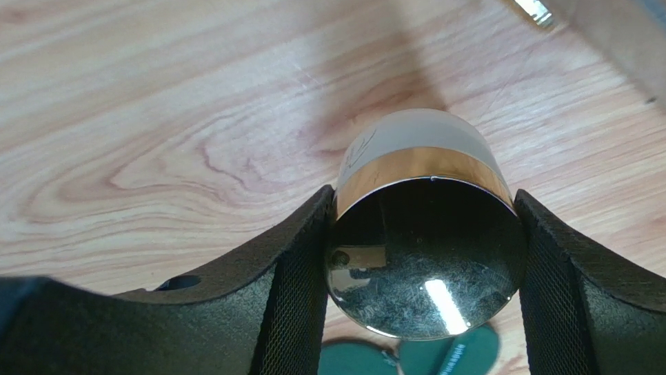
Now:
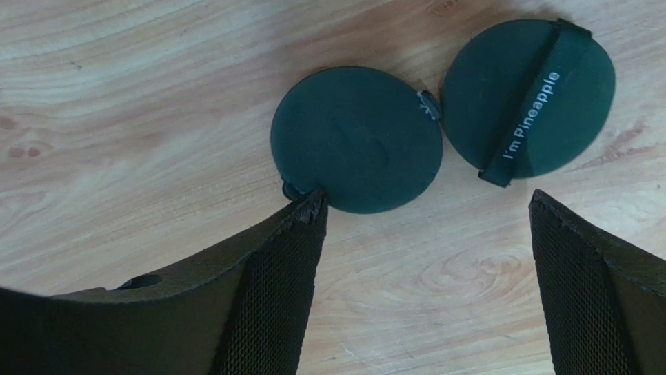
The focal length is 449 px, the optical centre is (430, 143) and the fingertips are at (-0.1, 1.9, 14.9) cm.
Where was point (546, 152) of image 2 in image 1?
out of view
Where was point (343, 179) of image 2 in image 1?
out of view
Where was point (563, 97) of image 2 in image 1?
[468, 353]
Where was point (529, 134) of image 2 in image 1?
[451, 374]
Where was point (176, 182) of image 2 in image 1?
out of view
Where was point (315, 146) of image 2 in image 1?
out of view
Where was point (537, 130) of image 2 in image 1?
[455, 370]
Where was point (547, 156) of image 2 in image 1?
out of view
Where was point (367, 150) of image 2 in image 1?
out of view
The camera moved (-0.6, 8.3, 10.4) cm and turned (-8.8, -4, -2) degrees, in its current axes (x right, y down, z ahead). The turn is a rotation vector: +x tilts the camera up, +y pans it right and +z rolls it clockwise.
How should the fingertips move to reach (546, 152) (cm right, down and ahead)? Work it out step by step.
In image 1: out of view, so can't triangulate
Estimated depth ≈ 14.1 cm
Right of the camera = (x − centre x) × depth ÷ focal length = (546 − 430) × 14.1 ÷ 449 = 3.6 cm
Down from the camera = (y − centre y) × depth ÷ focal length = (152 − 143) × 14.1 ÷ 449 = 0.3 cm
Offset = (right, down, depth) − fingertips = (3.6, 0.3, 14.1) − (-0.1, 1.9, 14.9) = (3.7, -1.6, -0.8) cm
Between the fingers? maybe
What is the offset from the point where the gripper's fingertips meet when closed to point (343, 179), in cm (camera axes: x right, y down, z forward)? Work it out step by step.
In image 1: out of view, so can't triangulate
Estimated depth ≈ 14.3 cm
Right of the camera = (x − centre x) × depth ÷ focal length = (343 − 430) × 14.3 ÷ 449 = -2.8 cm
Down from the camera = (y − centre y) × depth ÷ focal length = (179 − 143) × 14.3 ÷ 449 = 1.1 cm
Offset = (right, down, depth) − fingertips = (-2.8, 1.1, 14.3) − (-0.1, 1.9, 14.9) = (-2.7, -0.8, -0.6) cm
Between the fingers? maybe
